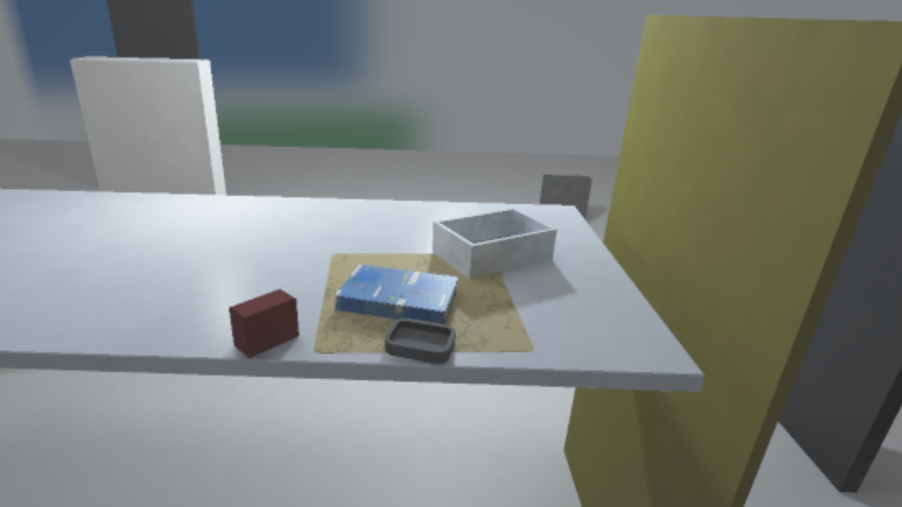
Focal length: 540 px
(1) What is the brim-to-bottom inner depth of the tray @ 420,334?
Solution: 1.2 cm
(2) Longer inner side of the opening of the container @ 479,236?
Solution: 17.9 cm
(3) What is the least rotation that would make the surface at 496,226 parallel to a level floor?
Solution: 90°
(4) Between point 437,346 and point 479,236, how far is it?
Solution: 40.2 cm
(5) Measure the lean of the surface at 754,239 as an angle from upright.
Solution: 0°
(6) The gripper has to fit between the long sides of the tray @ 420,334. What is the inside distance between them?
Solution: 5.9 cm
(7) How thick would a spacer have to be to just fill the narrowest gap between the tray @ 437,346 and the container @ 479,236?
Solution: 19.6 cm
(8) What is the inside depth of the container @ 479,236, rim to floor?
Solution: 5.7 cm
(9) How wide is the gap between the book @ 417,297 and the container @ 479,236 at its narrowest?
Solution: 5.2 cm
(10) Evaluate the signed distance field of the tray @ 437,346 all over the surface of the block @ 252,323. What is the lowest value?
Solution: 12.7 cm
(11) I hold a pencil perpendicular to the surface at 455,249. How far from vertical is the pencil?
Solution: 90°
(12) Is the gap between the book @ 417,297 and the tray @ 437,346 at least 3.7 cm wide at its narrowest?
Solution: No
